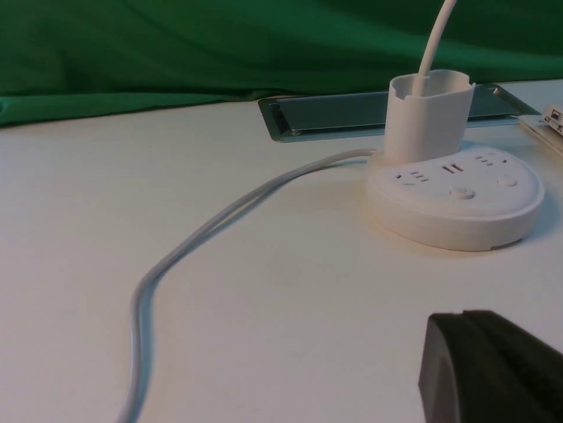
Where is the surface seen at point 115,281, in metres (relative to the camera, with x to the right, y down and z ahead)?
(-0.114, 0.048, 0.358)

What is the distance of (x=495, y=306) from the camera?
33.8 cm

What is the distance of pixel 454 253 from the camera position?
15.09 inches

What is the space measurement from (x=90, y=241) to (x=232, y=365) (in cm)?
16.5

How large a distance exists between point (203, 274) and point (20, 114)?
1.112ft

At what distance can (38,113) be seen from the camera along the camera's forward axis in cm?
57.2

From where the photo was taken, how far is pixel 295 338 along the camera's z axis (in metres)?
0.32

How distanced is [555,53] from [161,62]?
471 millimetres

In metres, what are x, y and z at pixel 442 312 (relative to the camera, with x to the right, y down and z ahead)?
(0.100, 0.063, 0.334)

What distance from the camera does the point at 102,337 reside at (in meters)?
0.32

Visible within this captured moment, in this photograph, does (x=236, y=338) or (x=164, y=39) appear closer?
(x=236, y=338)

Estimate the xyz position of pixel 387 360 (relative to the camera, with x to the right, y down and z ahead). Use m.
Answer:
(0.060, 0.084, 0.302)

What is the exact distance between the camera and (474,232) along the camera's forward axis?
0.38 meters

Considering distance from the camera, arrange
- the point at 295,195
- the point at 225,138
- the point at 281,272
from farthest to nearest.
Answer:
the point at 225,138
the point at 295,195
the point at 281,272

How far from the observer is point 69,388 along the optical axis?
0.938ft

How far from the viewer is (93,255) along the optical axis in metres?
0.38

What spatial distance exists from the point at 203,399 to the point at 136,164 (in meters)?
0.28

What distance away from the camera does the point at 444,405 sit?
8.3 centimetres

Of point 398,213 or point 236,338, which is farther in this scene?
point 398,213

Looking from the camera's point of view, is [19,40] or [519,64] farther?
[519,64]

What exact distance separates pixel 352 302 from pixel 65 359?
177 mm

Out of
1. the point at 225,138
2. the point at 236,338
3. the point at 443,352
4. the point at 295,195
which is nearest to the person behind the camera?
the point at 443,352

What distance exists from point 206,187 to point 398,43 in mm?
315
